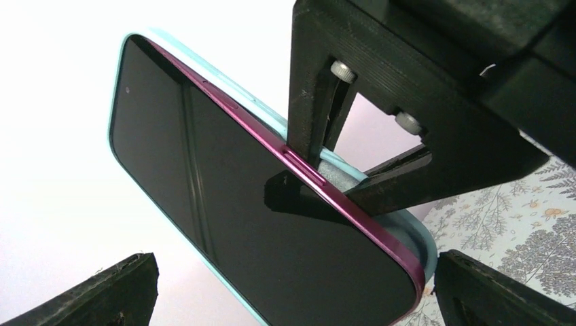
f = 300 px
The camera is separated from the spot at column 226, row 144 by 4.1 in.
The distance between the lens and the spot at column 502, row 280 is 2.7 in.
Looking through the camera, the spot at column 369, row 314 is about 3.7 in away.
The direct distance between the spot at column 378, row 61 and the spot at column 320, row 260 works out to 2.6 in.
